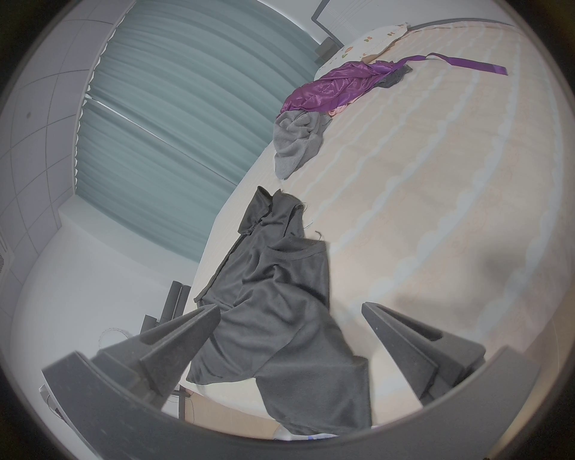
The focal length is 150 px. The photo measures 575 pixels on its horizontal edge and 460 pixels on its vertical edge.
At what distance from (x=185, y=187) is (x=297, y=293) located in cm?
198.3

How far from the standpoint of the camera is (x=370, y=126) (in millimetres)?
237

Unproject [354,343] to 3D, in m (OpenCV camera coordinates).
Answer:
(0.062, 0.103, 0.116)

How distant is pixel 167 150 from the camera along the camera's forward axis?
4.279ft

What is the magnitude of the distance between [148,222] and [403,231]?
2735mm

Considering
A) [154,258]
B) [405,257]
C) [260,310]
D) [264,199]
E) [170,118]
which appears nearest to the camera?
[405,257]

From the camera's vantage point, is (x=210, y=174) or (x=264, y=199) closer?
(x=264, y=199)

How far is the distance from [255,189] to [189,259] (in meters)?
2.409

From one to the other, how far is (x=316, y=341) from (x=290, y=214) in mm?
219

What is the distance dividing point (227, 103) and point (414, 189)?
5.504 ft

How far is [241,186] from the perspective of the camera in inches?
43.62

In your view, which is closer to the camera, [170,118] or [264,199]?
[264,199]

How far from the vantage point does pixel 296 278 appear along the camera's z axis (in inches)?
8.12

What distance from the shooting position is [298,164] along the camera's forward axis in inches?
15.19

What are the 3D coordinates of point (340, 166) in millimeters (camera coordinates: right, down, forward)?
(96, -114, 257)

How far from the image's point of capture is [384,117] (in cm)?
21.5

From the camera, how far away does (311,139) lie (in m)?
0.339

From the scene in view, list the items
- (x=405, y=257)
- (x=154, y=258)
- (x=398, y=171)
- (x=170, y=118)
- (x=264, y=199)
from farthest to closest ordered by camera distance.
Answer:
(x=154, y=258)
(x=170, y=118)
(x=264, y=199)
(x=398, y=171)
(x=405, y=257)

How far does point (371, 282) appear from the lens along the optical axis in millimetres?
134

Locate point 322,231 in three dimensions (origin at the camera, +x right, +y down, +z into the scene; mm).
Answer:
(51, 2, 221)

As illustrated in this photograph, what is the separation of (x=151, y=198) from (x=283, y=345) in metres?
2.343

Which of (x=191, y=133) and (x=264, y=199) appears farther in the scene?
(x=191, y=133)

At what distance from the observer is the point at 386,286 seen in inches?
4.74
